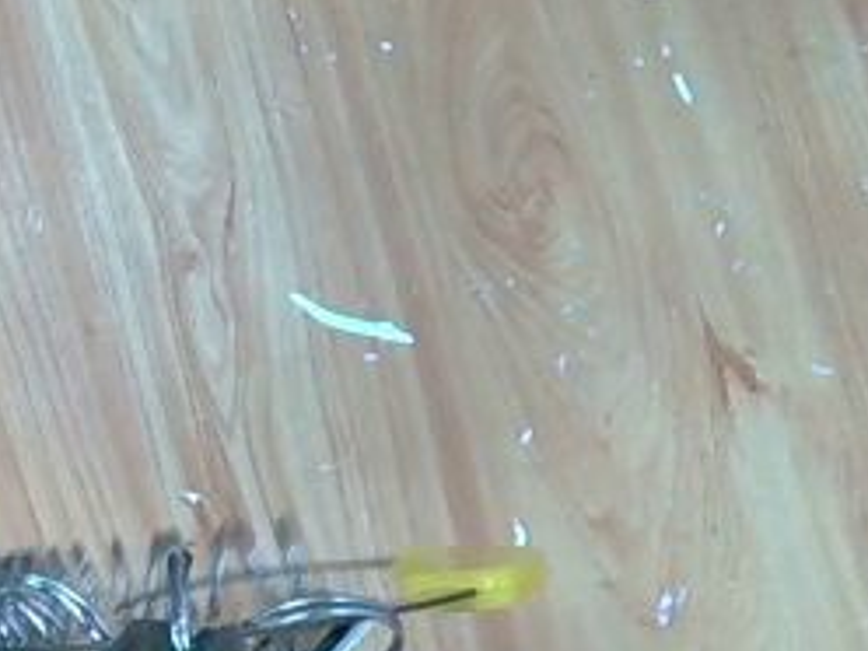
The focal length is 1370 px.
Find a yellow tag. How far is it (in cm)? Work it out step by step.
Location: (498, 579)
Opposite edges: (397, 583), (544, 577)
Span in pixels = √((544 - 397)² + (583 - 577)²) = 147 px
True span ≈ 3.8 cm
Depth = focal length × true span / span in pixels = 1370 × 3.8 / 147 = 35.4 cm
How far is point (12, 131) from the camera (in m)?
0.361
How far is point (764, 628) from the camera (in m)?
0.356
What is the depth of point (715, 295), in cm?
35.7
